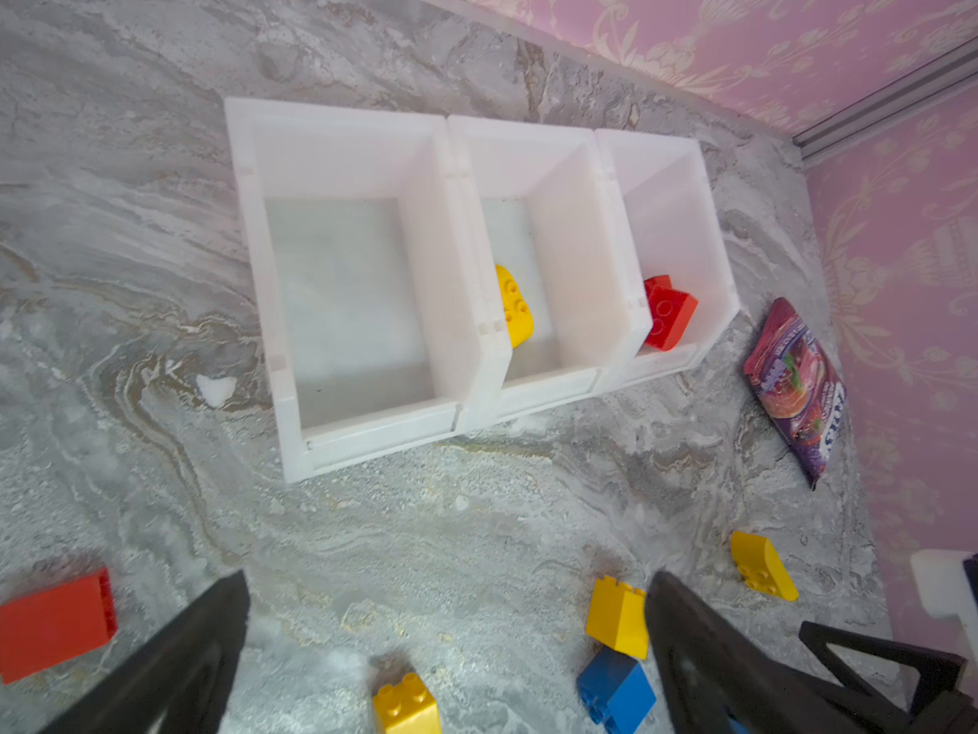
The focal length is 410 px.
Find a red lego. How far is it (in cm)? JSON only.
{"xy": [673, 304], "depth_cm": 34.6}
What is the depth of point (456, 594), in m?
0.289
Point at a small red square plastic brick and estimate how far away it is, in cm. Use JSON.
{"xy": [45, 628], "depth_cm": 19.2}
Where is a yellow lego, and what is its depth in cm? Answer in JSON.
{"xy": [616, 625], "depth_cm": 30.5}
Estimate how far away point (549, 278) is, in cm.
35.5
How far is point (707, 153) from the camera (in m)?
0.494
